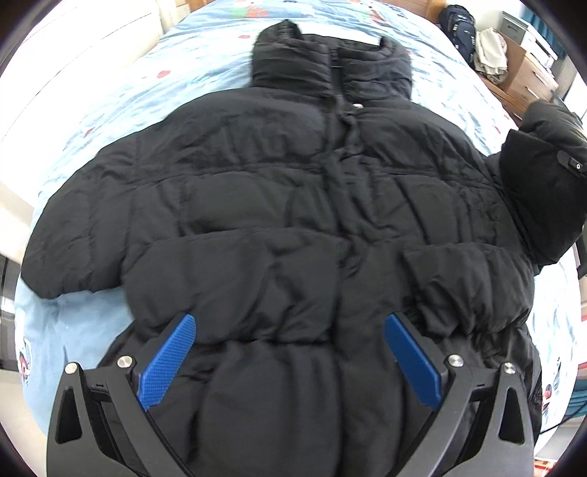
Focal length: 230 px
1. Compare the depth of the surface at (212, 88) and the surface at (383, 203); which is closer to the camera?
The surface at (383, 203)
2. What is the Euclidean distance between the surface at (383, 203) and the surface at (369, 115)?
12.5 cm
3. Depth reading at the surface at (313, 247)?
18.1 cm
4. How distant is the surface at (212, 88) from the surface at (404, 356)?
46.5 cm
